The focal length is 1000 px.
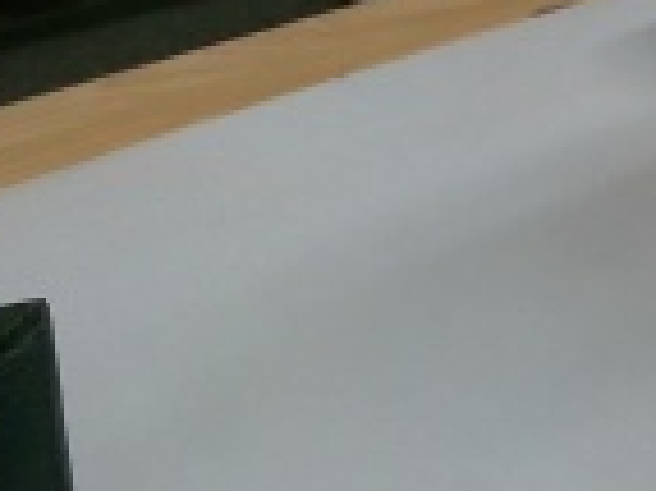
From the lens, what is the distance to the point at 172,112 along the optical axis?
479 millimetres

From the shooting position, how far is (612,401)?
11.47 inches

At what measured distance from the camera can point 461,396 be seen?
29.8cm

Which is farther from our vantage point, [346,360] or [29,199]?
[29,199]

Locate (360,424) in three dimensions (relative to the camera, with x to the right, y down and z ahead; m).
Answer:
(0.010, 0.053, 0.293)

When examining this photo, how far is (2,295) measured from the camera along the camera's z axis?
0.350m

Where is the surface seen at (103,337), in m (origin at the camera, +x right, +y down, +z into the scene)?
(-0.071, 0.030, 0.330)

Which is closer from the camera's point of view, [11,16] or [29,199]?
[29,199]

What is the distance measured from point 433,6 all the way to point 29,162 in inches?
9.18

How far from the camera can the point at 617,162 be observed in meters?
0.389

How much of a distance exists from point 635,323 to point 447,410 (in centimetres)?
7.3

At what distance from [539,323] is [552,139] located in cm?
11.2

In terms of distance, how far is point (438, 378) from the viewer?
0.305 m

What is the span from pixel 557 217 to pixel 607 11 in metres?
0.177

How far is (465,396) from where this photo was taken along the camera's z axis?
11.71 inches

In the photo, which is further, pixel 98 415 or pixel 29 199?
pixel 29 199

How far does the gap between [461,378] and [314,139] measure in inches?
5.80

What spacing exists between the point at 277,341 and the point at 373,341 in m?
0.031

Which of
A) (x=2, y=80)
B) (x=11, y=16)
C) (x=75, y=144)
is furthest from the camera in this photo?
(x=11, y=16)

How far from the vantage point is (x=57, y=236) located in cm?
37.5

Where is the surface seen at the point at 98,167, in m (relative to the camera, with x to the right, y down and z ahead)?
(-0.088, -0.030, 0.410)

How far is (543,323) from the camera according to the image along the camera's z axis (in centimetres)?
32.0

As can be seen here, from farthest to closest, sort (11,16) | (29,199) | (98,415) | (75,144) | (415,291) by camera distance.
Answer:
1. (11,16)
2. (75,144)
3. (29,199)
4. (415,291)
5. (98,415)
